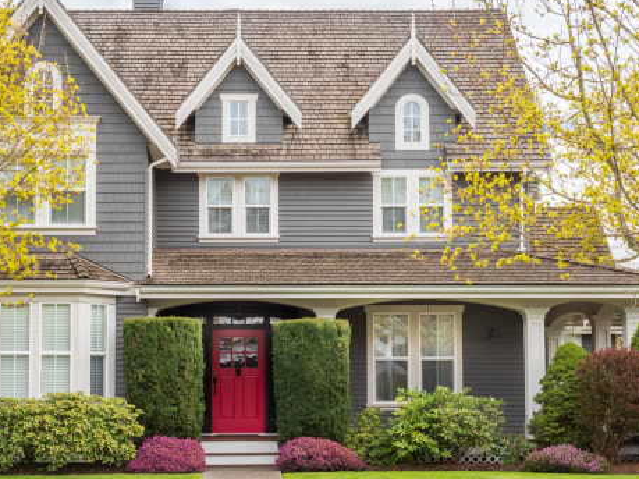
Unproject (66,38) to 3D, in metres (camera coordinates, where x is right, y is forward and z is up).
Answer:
(-5.00, 20.24, 3.97)

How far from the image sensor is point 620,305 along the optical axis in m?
21.3

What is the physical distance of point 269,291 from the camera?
1981 cm

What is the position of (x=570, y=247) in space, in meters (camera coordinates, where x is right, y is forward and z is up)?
(4.13, 17.79, -0.11)

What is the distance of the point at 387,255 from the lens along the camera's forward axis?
22.0 metres

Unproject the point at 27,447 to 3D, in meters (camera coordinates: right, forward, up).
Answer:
(-5.07, 18.08, -3.61)

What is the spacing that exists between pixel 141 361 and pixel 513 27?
30.7ft

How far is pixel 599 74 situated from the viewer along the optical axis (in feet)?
41.4

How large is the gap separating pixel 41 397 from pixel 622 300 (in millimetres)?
11252

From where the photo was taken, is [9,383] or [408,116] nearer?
[9,383]

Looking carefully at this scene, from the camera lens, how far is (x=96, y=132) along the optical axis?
20163 millimetres

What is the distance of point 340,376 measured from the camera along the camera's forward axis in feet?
64.1

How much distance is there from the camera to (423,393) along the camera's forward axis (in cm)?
2003

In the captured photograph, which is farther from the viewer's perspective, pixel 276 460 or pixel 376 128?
pixel 376 128

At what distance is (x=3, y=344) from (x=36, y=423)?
6.09 ft

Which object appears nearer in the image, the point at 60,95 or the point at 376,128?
the point at 60,95

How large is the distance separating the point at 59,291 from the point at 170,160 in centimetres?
355

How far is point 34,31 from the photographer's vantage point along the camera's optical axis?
66.8ft

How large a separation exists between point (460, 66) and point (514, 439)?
8.25 metres

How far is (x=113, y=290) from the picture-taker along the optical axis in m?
19.7

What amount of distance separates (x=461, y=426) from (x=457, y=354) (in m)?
3.09
